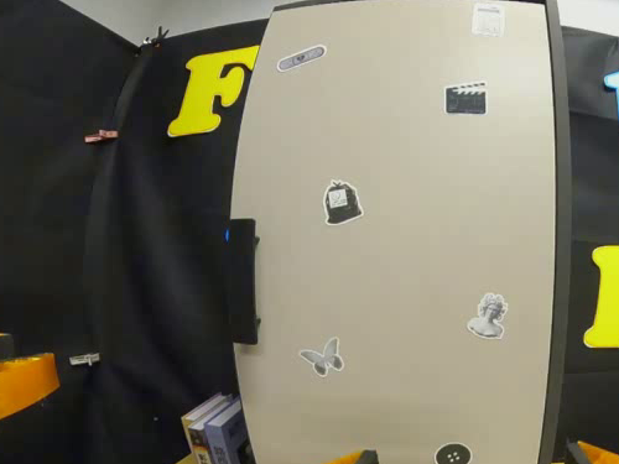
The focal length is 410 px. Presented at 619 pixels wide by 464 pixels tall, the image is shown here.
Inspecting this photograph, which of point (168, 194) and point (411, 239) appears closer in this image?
point (411, 239)

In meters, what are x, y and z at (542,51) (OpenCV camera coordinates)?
(0.216, -0.224, 0.320)

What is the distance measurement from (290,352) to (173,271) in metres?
0.638

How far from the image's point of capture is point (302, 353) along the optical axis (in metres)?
0.368

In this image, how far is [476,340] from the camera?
12.42 inches

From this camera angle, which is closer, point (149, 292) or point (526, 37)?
point (526, 37)

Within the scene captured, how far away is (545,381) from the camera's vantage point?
0.956ft

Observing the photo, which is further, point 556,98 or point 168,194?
point 168,194

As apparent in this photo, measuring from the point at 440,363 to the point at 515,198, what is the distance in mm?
185

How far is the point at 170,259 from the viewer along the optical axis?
0.933 metres

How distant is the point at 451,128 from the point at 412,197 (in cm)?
8.3

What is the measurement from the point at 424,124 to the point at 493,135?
0.215ft

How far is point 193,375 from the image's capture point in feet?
3.006

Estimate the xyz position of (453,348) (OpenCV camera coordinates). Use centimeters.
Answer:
(12.5, 11.9, 32.1)

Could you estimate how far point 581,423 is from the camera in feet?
2.250

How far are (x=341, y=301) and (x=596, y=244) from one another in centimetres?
70.1

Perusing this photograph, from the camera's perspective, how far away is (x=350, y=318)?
353 millimetres

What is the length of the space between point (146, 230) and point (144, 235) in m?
0.014

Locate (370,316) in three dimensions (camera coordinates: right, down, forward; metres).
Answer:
(0.054, 0.086, 0.348)

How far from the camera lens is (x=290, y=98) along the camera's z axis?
15.44 inches

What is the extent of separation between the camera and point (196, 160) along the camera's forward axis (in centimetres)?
95.7
